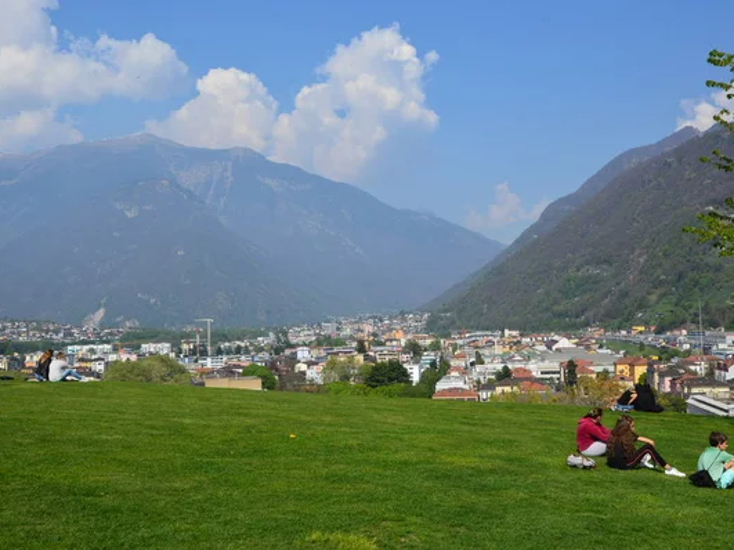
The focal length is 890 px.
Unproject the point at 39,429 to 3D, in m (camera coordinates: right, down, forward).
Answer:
(-5.08, 2.39, 13.76)

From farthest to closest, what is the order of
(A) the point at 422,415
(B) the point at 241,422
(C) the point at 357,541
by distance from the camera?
(A) the point at 422,415 > (B) the point at 241,422 > (C) the point at 357,541

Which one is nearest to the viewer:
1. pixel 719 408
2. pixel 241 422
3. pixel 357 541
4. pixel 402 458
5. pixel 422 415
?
pixel 357 541

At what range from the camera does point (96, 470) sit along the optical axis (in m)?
11.1

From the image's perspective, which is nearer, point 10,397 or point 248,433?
point 248,433

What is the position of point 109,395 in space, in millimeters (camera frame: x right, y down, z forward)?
(-5738, 2700, 19824)

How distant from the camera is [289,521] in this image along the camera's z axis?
9015 mm

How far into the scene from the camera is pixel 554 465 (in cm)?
1313

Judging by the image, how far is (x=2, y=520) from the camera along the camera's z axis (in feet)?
28.5

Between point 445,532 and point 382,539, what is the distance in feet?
2.39

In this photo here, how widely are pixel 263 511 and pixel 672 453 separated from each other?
27.4ft

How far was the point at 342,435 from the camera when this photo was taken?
48.3ft

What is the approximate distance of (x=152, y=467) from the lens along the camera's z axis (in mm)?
11529

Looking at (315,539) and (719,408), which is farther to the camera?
(719,408)

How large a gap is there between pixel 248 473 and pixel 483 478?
3078 millimetres

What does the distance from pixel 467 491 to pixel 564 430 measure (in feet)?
22.9

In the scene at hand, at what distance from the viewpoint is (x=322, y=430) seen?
15.2 meters

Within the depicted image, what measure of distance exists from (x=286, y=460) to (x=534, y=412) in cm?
993

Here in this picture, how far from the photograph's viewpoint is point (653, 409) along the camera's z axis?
21255 millimetres

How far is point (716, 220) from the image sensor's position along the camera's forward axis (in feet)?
64.3

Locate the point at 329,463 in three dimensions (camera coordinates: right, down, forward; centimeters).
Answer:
(-52, 262, 1234)

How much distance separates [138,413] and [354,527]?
8.58m

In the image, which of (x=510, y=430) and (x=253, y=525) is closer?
(x=253, y=525)
